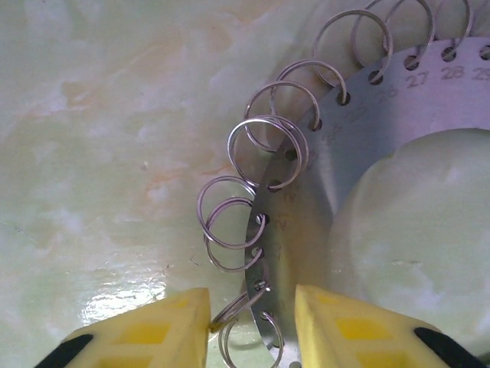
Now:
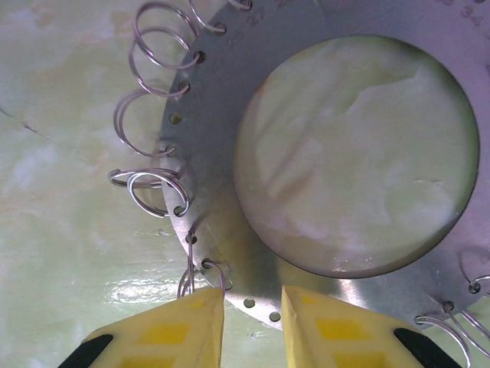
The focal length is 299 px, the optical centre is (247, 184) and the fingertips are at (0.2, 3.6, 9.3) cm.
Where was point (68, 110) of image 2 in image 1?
[14, 189]
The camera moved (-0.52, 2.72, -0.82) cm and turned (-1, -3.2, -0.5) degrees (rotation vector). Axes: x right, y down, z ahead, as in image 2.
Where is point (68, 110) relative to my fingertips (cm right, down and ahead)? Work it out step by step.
Match in image 1: (14, 189)
Lens distortion: small
Corrected for the turn = (14, 189) rotated by (1, 3.2, 0.5) degrees = (40, 182)
Parallax in y = 182 − 110 = 72 px
Pixels from centre = 182 − 184 = -2 px
Depth = (focal length × move down − pixels from centre × move ahead) ÷ parallax = (299 × 2.72 − (-2) × (-0.82)) ÷ 72 = (813.28 − 1.64) ÷ 72 = 811.64 ÷ 72 = 11.3 cm
Right of the camera = (x − centre x) × depth ÷ focal length = (68 − 247) × 11.3 ÷ 299 = -6.8 cm
Down from the camera = (y − centre y) × depth ÷ focal length = (110 − 184) × 11.3 ÷ 299 = -2.8 cm
Offset = (right, down, depth) − fingertips = (-6.8, -2.8, 11.3) − (0.2, 3.6, 9.3) = (-7.0, -6.4, 2.0) cm
If I closed now, would that point be between the fingertips? no
